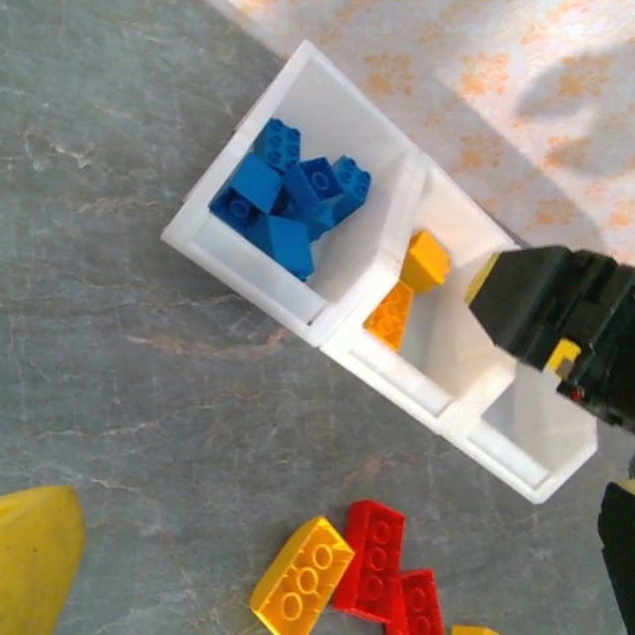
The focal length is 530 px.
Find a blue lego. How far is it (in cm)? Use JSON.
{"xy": [280, 237], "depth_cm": 34.9}
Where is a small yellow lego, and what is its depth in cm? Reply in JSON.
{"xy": [294, 588], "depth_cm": 28.1}
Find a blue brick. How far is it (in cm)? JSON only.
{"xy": [256, 181], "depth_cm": 35.4}
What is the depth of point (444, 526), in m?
0.394
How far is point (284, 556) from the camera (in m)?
0.294
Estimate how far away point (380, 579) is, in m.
0.321
